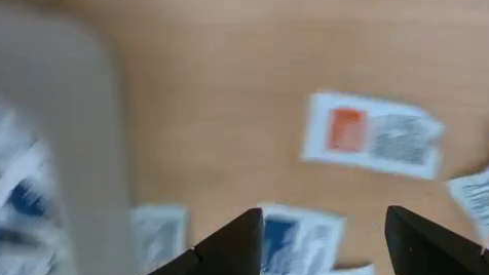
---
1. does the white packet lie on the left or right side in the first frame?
Right.
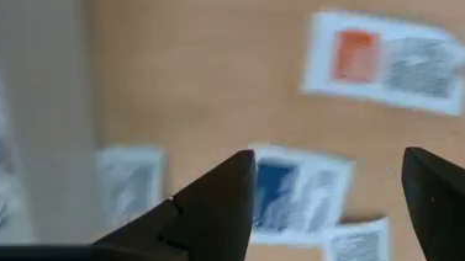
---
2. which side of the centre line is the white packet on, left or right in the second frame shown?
Right.
